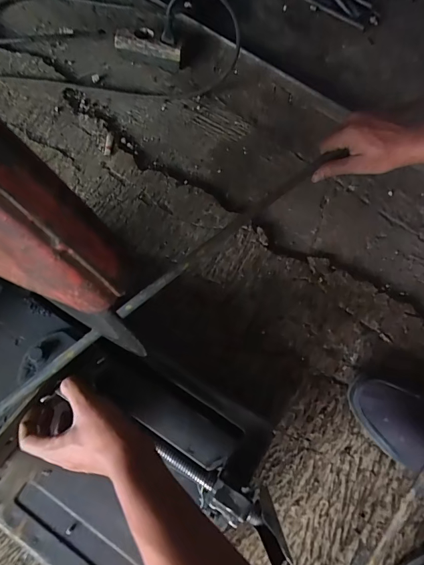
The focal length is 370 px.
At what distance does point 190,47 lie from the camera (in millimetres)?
848

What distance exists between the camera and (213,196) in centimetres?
67.1

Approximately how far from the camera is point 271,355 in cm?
55.8

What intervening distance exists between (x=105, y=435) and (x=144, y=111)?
647 millimetres

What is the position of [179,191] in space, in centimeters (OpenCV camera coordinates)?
(-5.8, -16.3, 66.7)

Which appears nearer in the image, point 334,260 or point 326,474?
point 326,474

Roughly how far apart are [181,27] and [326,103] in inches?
15.70

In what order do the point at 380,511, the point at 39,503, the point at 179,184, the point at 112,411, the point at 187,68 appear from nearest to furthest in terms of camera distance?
the point at 112,411, the point at 39,503, the point at 380,511, the point at 179,184, the point at 187,68

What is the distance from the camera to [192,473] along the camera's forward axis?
401 millimetres

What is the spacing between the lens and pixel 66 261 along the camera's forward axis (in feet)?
0.405

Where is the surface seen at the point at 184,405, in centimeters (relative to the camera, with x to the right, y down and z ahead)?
(-3.3, 15.1, 45.7)

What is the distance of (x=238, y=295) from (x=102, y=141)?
0.398 metres

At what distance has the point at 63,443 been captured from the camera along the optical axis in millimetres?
353

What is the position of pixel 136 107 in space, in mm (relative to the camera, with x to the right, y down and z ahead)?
(-153, -358, 763)

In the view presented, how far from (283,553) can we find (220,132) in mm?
686

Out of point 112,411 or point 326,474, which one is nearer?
point 112,411

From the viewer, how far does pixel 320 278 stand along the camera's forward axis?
1.996ft

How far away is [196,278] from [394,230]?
36.9 centimetres

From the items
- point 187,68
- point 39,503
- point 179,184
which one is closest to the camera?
point 39,503

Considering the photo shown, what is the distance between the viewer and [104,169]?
681 millimetres

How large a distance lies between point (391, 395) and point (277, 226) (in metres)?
0.322

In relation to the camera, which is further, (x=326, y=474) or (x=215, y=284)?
(x=215, y=284)

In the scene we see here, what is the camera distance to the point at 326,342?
57.0 cm
